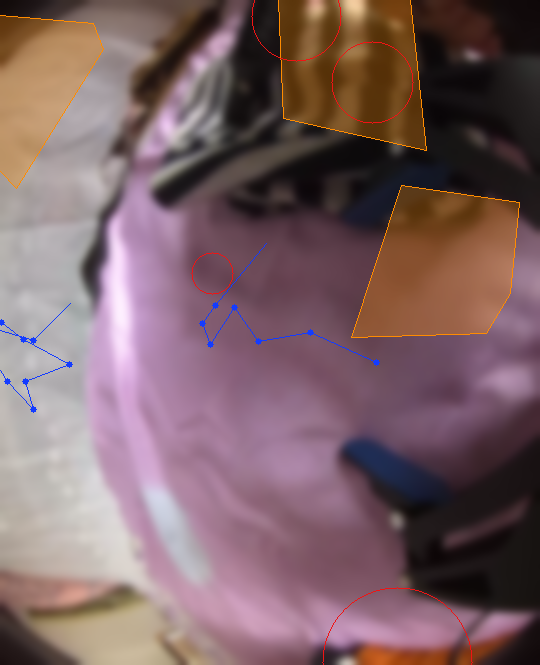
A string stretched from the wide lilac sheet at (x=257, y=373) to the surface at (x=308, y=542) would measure 10.9 cm.
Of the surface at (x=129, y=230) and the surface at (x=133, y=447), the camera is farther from the surface at (x=129, y=230).
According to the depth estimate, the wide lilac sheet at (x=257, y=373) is 14.4 cm from the camera.
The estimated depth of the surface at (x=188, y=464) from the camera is 18.0 cm.
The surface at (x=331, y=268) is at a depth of 12.0 cm.
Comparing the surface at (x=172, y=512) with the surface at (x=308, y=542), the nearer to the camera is the surface at (x=308, y=542).
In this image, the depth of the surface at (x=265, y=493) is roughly 13.0 cm.
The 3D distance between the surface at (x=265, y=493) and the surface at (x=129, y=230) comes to 36.3 cm.
